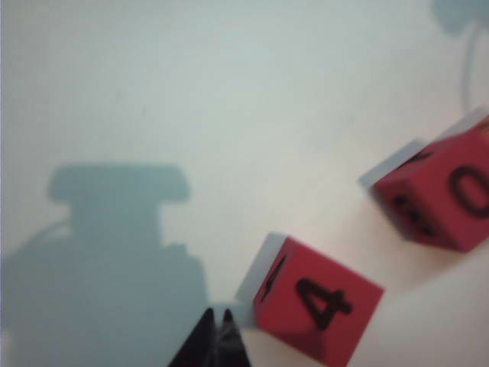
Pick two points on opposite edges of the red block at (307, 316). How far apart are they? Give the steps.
Actual size ≈ 4.8 cm
Endpoints: (292, 346), (336, 263)
Apparent size = √((336 − 292)² + (346 − 263)²) = 94 px
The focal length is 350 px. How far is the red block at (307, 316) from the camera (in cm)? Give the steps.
Depth = focal length × actual size / apparent size = 350 × 4.8 / 94 = 17.9 cm
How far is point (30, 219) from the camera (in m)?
0.232
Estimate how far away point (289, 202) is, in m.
0.236
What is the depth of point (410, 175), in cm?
19.0
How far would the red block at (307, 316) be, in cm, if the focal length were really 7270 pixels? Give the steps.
Depth = focal length × actual size / apparent size = 7270 × 4.8 / 94 = 371.2 cm
